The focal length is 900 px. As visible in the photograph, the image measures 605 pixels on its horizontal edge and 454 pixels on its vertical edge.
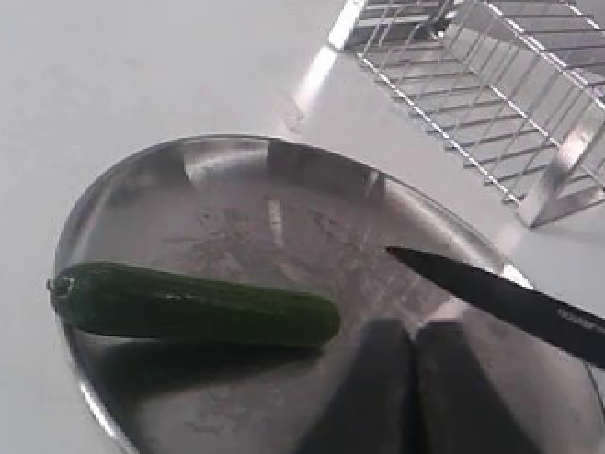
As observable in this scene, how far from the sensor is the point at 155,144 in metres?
0.460

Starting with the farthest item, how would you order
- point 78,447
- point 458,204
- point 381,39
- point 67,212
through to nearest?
1. point 381,39
2. point 458,204
3. point 67,212
4. point 78,447

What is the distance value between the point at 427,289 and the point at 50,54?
23.0 cm

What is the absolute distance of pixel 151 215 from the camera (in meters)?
0.406

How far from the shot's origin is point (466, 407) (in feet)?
0.304

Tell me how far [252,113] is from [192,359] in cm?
20.3

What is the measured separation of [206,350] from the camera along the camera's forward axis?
36.9 centimetres

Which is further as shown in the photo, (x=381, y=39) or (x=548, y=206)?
(x=381, y=39)

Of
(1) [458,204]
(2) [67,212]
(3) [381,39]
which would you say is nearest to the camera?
(2) [67,212]

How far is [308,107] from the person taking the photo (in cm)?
56.4

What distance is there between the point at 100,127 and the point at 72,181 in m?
0.049

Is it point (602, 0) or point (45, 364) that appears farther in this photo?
point (602, 0)

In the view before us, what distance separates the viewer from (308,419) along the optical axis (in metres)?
0.363

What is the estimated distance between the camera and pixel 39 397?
1.050 ft

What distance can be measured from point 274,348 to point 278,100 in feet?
0.701

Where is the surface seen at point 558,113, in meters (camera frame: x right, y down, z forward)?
(0.219, -0.097, 0.755)

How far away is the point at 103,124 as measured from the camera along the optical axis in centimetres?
45.4

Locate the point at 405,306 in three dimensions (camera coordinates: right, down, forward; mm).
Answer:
(49, 38, 436)

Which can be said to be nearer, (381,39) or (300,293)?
(300,293)

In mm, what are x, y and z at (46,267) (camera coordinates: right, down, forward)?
(-97, 15, 365)

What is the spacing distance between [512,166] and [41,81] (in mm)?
325

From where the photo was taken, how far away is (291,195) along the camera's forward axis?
463 mm

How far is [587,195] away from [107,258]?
0.388m
